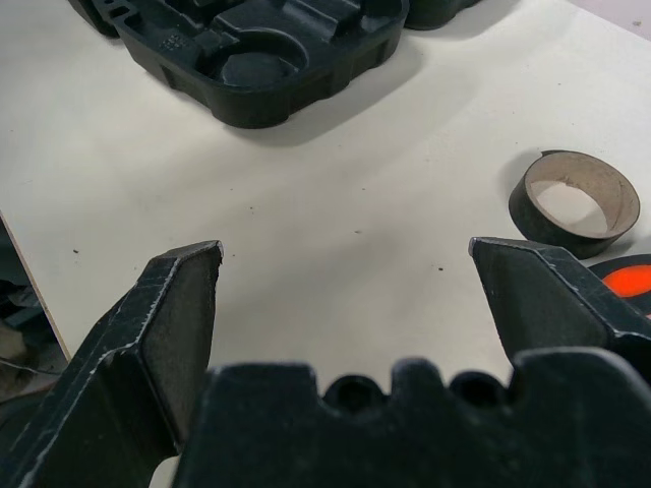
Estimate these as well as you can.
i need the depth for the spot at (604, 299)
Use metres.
~0.064 metres

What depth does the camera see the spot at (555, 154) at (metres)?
~0.191 metres

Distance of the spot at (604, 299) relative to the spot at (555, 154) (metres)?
~0.153 metres

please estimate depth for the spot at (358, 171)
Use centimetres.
~19.6 centimetres

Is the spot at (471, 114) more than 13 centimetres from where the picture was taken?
yep

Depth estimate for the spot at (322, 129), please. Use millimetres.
~211 millimetres

